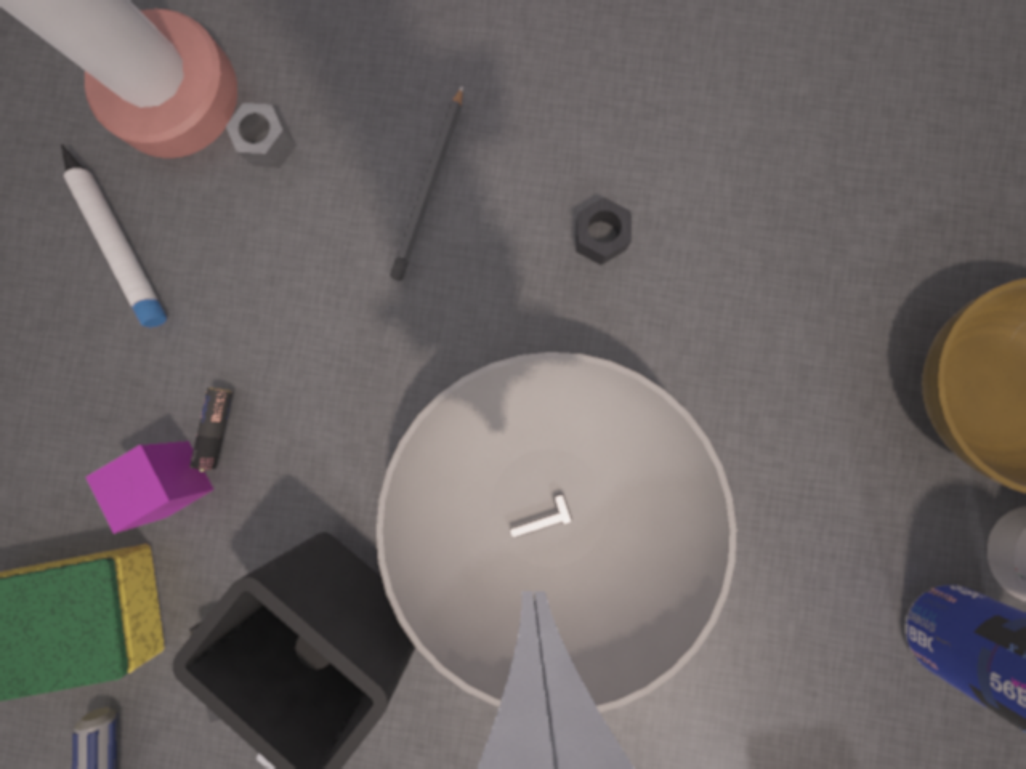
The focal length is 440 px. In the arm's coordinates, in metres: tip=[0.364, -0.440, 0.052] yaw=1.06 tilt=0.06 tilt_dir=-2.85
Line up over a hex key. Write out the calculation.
Hex key: pixel (544, 519)
Where the gripper would land: (531, 519)
Offset right in the picture ≈ 0.008 m
Offset up in the picture ≈ 0.001 m
Picture right, in the arm's axes = (cos(yaw), sin(yaw)) = (cos(1.06), sin(1.06)) = (0.489, 0.872)
Picture up, in the arm's axes = (-sin(yaw), cos(yaw)) = (-0.872, 0.489)
Move = offset right × picture right + offset up × picture up = 0.008 × (0.489, 0.872) + 0.001 × (-0.872, 0.489) = (0.003, 0.007) m
Goal = tip + move = (0.364, -0.440) + (0.003, 0.007) = (0.367, -0.433) m
Distance to move = √(0.003² + 0.007²) = 0.008 m
Lined up before moving (within 0.02 m)? 0.008 < 0.02, so yes
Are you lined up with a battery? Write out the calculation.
Battery: pixel (210, 428)
Where the gripper would land: (531, 519)
Offset right in the picture ≈ -0.199 m
Offset up in the picture ≈ 0.052 m
Picture right, in the arm's axes = (cos(yaw), sin(yaw)) = (cos(1.06), sin(1.06)) = (0.489, 0.872)
Picture up, in the arm's axes = (-sin(yaw), cos(yaw)) = (-0.872, 0.489)
Move = offset right × picture right + offset up × picture up = -0.199 × (0.489, 0.872) + 0.052 × (-0.872, 0.489) = (-0.143, -0.148) m
Goal = tip + move = (0.364, -0.440) + (-0.143, -0.148) = (0.221, -0.588) m
Distance to move = √((-0.143)² + (-0.148)²) = 0.206 m
Lined up (within 0.02 m)? 0.206 ≥ 0.02, so no
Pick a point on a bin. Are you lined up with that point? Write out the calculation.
Bin: pixel (270, 670)
Where the gripper would land: (531, 519)
Offset right in the picture ≈ -0.135 m
Offset up in the picture ≈ -0.072 m
Picture right, in the arm's axes = (cos(yaw), sin(yaw)) = (cos(1.06), sin(1.06)) = (0.489, 0.872)
Picture up, in the arm's axes = (-sin(yaw), cos(yaw)) = (-0.872, 0.489)
Move = offset right × picture right + offset up × picture up = -0.135 × (0.489, 0.872) + (-0.072) × (-0.872, 0.489) = (-0.003, -0.153) m
Goal = tip + move = (0.364, -0.440) + (-0.003, -0.153) = (0.361, -0.593) m
Distance to move = √((-0.003)² + (-0.153)²) = 0.153 m
Lined up (within 0.02 m)? 0.153 ≥ 0.02, so no
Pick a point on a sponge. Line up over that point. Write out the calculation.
Sponge: pixel (77, 622)
Where the gripper would land: (531, 519)
Offset right in the picture ≈ -0.256 m
Offset up in the picture ≈ -0.059 m
Picture right, in the arm's axes = (cos(yaw), sin(yaw)) = (cos(1.06), sin(1.06)) = (0.489, 0.872)
Picture up, in the arm's axes = (-sin(yaw), cos(yaw)) = (-0.872, 0.489)
Move = offset right × picture right + offset up × picture up = -0.256 × (0.489, 0.872) + (-0.059) × (-0.872, 0.489) = (-0.074, -0.252) m
Goal = tip + move = (0.364, -0.440) + (-0.074, -0.252) = (0.290, -0.692) m
Distance to move = √((-0.074)² + (-0.252)²) = 0.263 m
Lined up before moving (within 0.02 m)? 0.263 ≥ 0.02, so no
